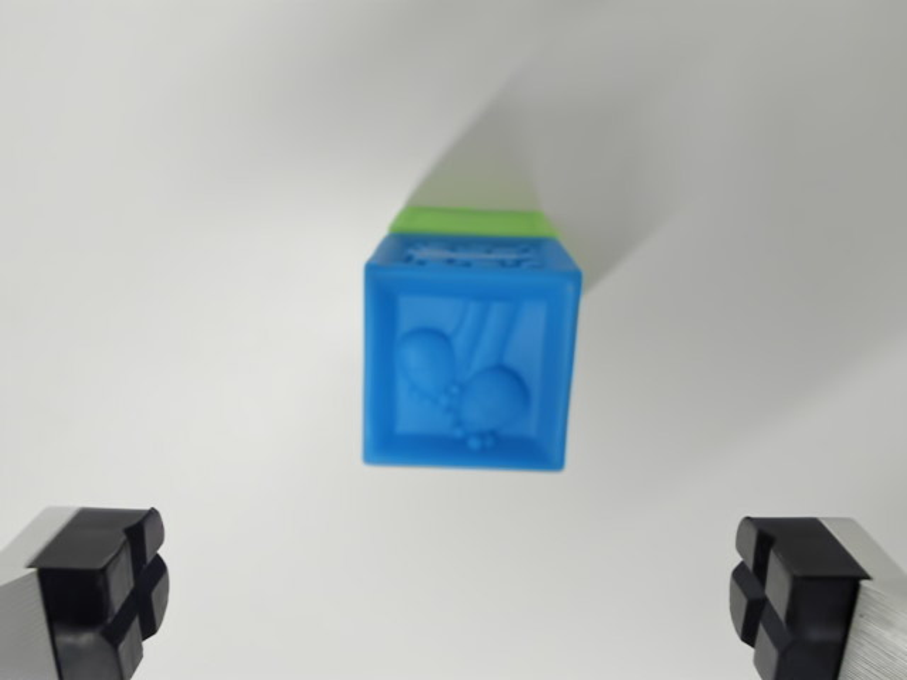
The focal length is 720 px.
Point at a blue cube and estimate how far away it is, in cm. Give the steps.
Pixel: (471, 315)
Endpoints: (366, 347), (573, 354)
Span in pixels = sqrt((573 - 366)**2 + (354 - 347)**2) = 207 px
Physical span ~ 5.2 cm
Depth = focal length * physical span / span in pixels = 720 * 5.2 / 207 = 18.1 cm
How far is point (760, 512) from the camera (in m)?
0.31
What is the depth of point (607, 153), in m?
0.27
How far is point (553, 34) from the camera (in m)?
0.25
